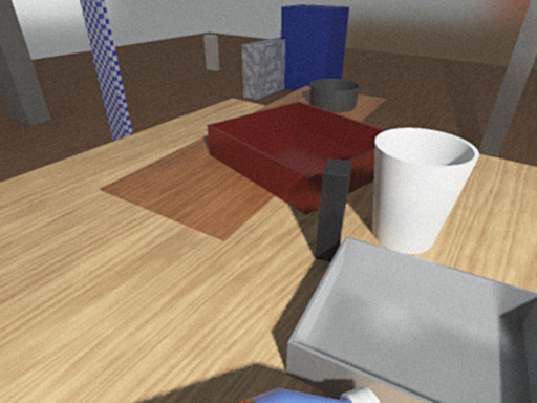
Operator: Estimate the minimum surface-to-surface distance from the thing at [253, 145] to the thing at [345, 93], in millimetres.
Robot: 108
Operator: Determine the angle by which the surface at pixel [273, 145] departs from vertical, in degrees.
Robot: 90
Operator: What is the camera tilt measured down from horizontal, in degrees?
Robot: 32
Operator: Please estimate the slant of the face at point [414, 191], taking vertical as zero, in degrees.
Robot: 7
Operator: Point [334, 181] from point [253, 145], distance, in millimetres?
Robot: 293
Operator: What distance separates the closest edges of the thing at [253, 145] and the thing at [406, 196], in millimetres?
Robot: 52
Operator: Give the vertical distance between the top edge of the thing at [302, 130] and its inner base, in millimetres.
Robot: 45
